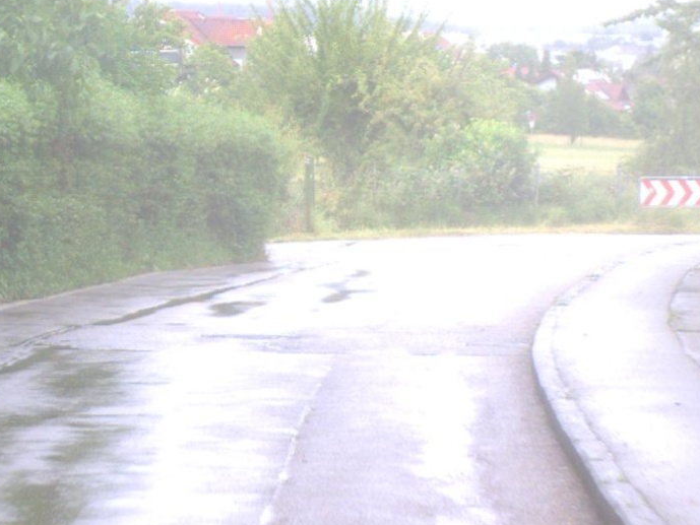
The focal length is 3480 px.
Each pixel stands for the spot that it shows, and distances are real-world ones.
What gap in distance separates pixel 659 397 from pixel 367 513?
4598 mm

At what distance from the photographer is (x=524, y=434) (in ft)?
58.6

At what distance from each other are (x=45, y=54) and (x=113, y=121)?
2374 mm

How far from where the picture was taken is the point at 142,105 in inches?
1335

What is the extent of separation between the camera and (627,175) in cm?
7499

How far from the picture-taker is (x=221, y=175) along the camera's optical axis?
4058 cm

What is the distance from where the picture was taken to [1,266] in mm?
29074

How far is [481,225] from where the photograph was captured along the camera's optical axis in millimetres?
68483

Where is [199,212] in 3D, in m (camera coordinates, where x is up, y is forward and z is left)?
(0.56, 39.50, 1.71)

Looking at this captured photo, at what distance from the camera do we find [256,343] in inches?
977

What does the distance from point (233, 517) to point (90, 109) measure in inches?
682

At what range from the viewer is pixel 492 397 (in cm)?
2012

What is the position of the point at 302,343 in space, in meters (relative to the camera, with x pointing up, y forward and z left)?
(-0.58, 24.88, 0.34)

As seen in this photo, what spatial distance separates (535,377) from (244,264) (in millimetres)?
20347

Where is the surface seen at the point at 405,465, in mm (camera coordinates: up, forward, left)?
(-952, 16458, -264)

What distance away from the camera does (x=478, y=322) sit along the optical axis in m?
27.9
